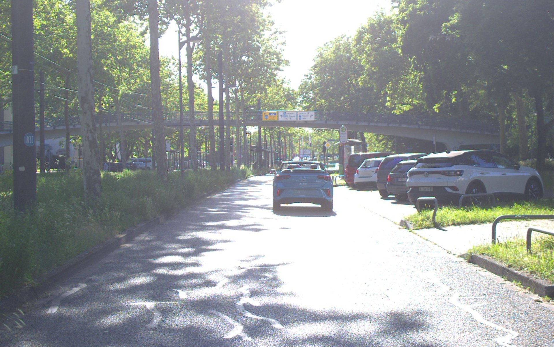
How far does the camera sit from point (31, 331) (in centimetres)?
866

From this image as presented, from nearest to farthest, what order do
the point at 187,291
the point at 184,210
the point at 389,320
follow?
1. the point at 389,320
2. the point at 187,291
3. the point at 184,210

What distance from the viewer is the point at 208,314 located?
975 cm

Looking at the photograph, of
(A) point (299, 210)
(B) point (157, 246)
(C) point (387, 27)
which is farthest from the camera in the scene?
(C) point (387, 27)

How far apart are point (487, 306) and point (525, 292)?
125cm

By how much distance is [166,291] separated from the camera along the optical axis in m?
11.3

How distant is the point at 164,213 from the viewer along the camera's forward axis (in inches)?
897

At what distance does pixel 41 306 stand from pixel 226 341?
2.74m

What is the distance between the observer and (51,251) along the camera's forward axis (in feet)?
39.2

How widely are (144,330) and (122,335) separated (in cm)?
31

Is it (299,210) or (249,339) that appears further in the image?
(299,210)

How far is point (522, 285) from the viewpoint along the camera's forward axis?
12.0 m

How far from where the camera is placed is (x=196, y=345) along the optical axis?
8021 mm

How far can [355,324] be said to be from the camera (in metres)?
9.20

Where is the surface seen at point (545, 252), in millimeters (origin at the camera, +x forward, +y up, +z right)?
(13437, -1108, 3670)

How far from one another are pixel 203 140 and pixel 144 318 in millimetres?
37220

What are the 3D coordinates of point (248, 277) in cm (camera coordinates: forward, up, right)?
(1263, -137, -34)

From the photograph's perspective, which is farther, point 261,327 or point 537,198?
point 537,198

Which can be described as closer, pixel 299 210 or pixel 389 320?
pixel 389 320

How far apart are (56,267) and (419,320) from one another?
4.76 metres

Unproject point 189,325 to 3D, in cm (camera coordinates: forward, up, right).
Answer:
(907, -141, -79)

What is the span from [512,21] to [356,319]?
24084 mm

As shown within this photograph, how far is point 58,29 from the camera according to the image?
181 feet
